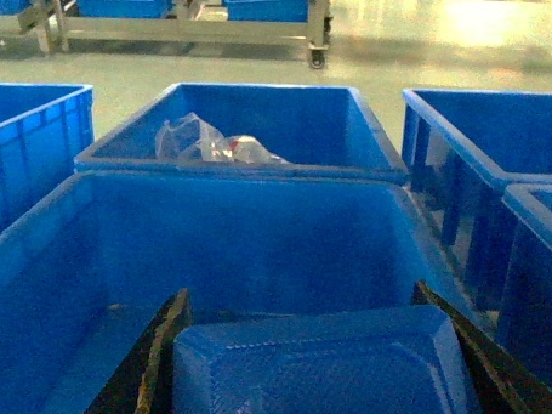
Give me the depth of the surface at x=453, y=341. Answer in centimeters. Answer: 7.2 cm
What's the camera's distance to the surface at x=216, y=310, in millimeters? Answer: 528 mm
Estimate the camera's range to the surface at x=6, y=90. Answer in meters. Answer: 0.923 m
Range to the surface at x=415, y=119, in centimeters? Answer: 82.0 cm
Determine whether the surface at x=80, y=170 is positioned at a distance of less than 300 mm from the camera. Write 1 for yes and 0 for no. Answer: 0
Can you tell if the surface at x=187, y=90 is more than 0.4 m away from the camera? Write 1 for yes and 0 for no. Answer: 1
